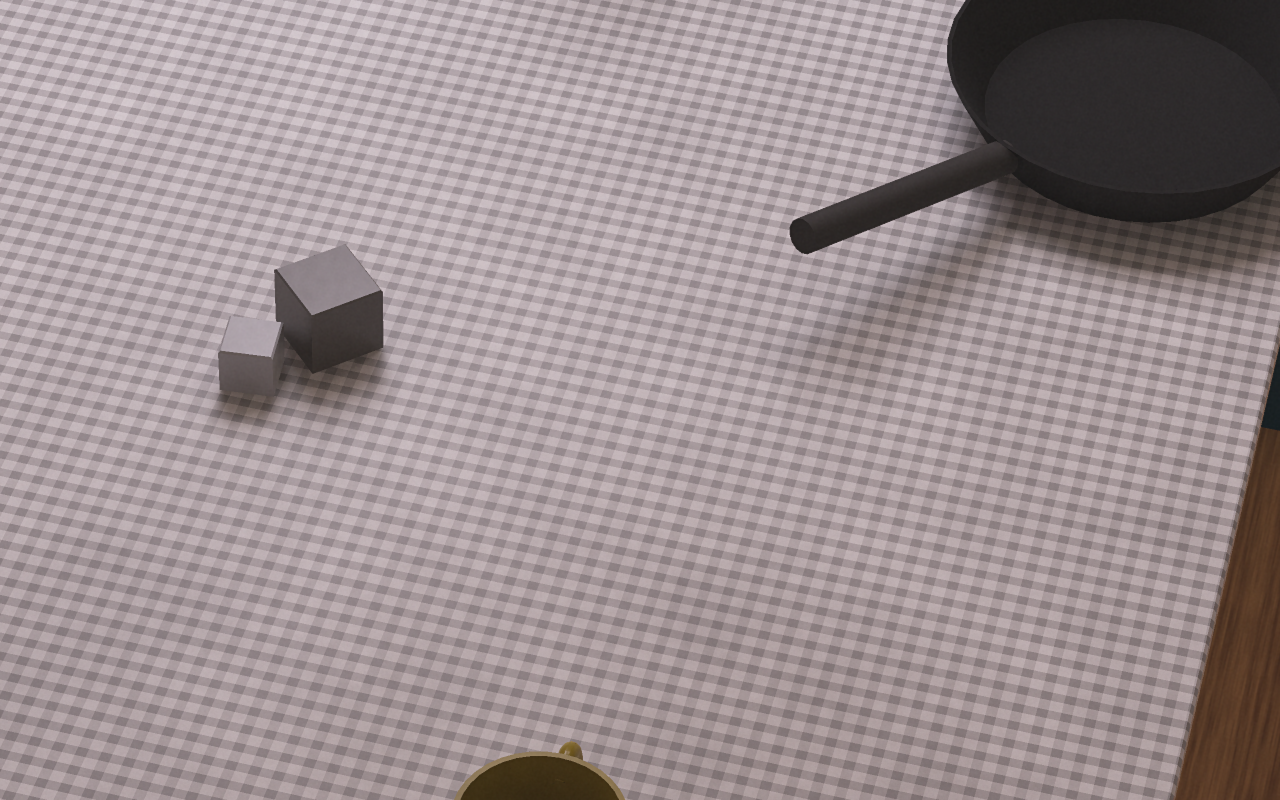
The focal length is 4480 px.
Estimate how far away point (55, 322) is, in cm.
262.4
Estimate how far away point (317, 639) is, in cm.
245.2
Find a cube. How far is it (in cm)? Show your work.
Location: (329, 308)
Endpoints: (311, 257), (349, 359)
Span in the image = √((349 − 311)² + (359 − 257)²) = 109 px
Real span ≈ 6.3 cm
Distance = focal length × real span / span in the image = 4480 × 6.3 / 109 = 258.9 cm
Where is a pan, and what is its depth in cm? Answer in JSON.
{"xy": [1099, 111], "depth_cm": 278.5}
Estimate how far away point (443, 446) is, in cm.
256.2
